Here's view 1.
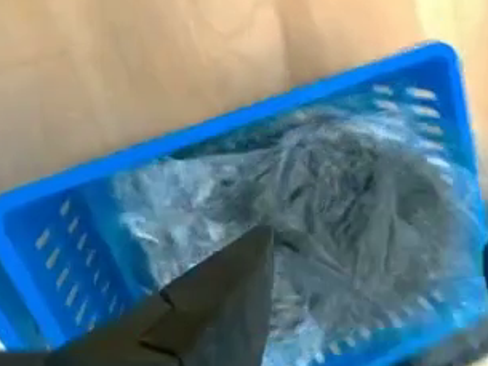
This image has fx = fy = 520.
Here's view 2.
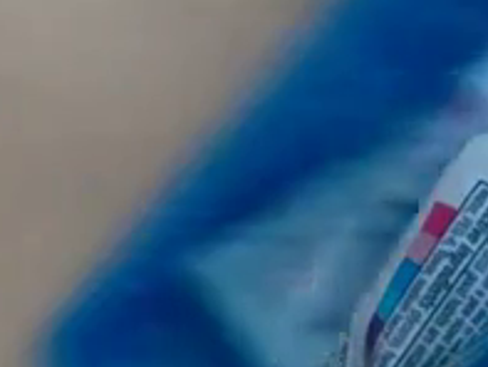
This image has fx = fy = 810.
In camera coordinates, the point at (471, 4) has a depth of 19.8 centimeters.
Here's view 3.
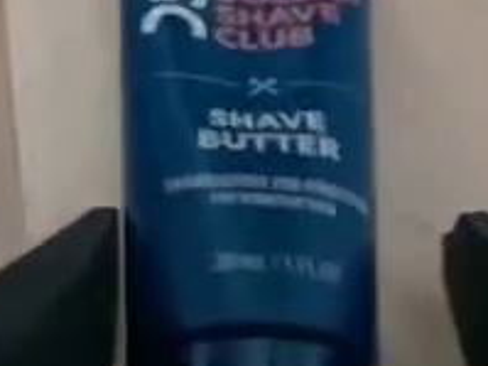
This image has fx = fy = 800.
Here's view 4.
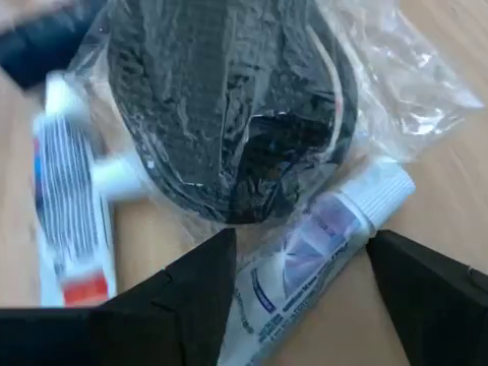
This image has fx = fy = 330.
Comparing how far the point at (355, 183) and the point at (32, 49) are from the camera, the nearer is the point at (355, 183).
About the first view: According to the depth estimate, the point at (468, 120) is 17.7 centimeters from the camera.
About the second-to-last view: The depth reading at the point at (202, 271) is 9.5 centimeters.
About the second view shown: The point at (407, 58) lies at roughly 20.1 centimeters from the camera.
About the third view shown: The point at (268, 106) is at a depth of 10.4 centimeters.
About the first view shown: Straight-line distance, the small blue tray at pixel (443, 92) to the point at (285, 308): 9.8 centimeters.
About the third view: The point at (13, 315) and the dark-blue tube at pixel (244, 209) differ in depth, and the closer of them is the point at (13, 315).
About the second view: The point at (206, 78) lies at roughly 21.1 centimeters from the camera.
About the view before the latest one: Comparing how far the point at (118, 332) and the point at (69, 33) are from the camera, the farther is the point at (69, 33).
